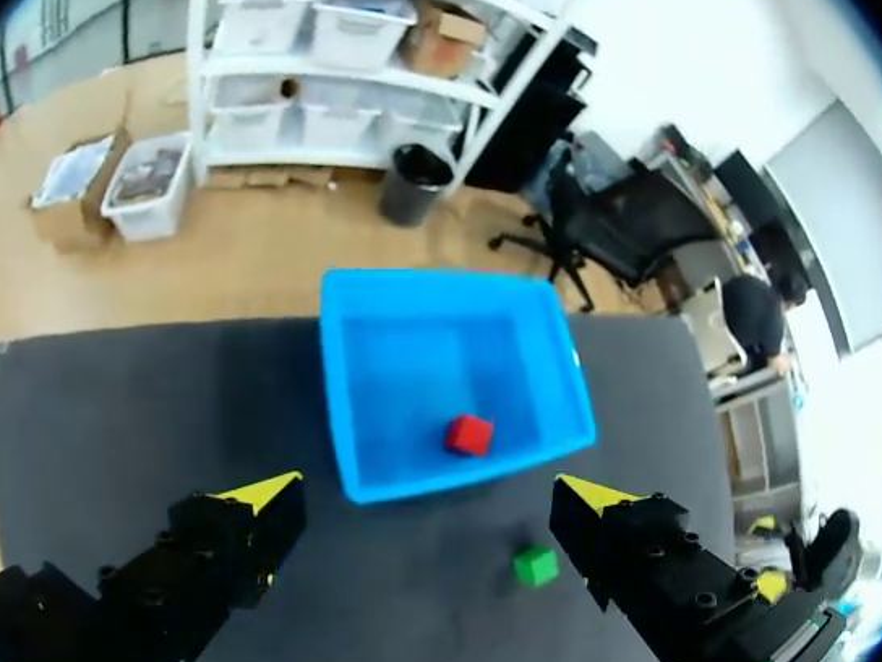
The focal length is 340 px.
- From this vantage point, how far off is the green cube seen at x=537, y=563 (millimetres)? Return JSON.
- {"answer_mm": 265}
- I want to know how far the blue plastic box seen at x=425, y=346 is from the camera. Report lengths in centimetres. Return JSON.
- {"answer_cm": 33.2}
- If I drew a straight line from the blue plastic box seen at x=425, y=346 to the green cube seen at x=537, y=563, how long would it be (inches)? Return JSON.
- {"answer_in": 9.4}
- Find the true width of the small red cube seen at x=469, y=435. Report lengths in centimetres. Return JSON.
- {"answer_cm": 3.9}
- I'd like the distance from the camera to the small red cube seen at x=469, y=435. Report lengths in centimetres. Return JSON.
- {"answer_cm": 28.7}
